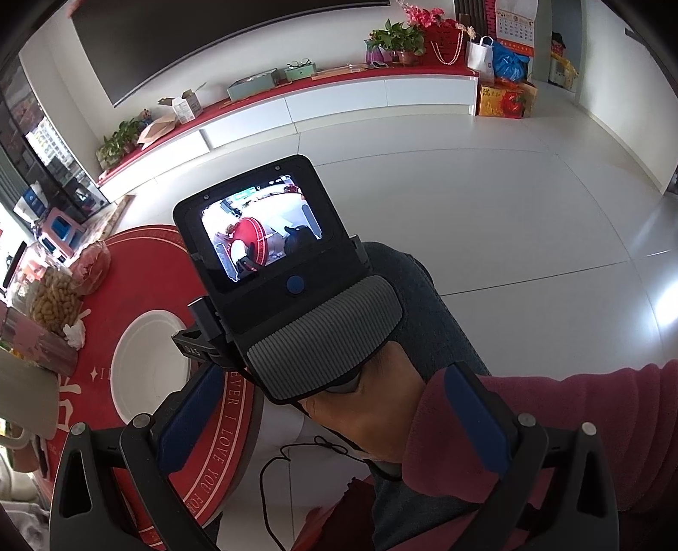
- distance camera to the spot at (378, 124): 129.4 centimeters.
- camera distance the spot at (253, 99) minus the spot at (309, 215): 102.2 centimeters.
- the spot at (498, 98) z distance from camera: 112.7 centimeters.
- distance from camera to the spot at (169, 98): 114.4 centimeters.
- the spot at (250, 136) rearward offset from the spot at (122, 252): 96.6 centimeters.
- point-to-point distance the spot at (250, 136)–the spot at (498, 98): 155.5 centimeters.
- the spot at (309, 215) ↔ the spot at (378, 124) distance: 143.0 centimeters.
